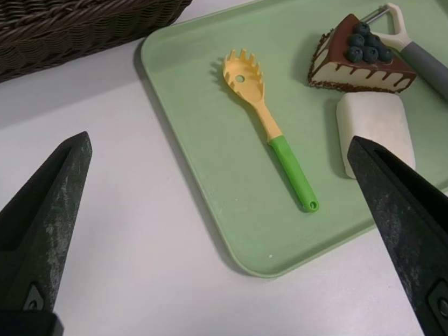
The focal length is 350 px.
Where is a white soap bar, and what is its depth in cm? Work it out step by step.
Position in the image: (370, 112)
Edges: (339, 137), (407, 126)
Size in pixels = √((407 − 339)² + (137 − 126)²) = 69 px
True size ≈ 6.4 cm
Distance = focal length × true size ÷ size in pixels = 350 × 6.4 ÷ 69 = 32.5 cm
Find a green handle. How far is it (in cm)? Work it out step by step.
Position in the image: (279, 143)
Edges: (275, 137), (315, 211)
Size in pixels = √((315 − 275)² + (211 − 137)²) = 84 px
True size ≈ 7.7 cm
Distance = focal length × true size ÷ size in pixels = 350 × 7.7 ÷ 84 = 32.1 cm
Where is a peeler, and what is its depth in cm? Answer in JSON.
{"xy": [432, 70], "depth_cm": 36.6}
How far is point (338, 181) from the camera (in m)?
0.332
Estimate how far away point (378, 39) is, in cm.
33.4
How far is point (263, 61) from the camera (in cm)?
37.1
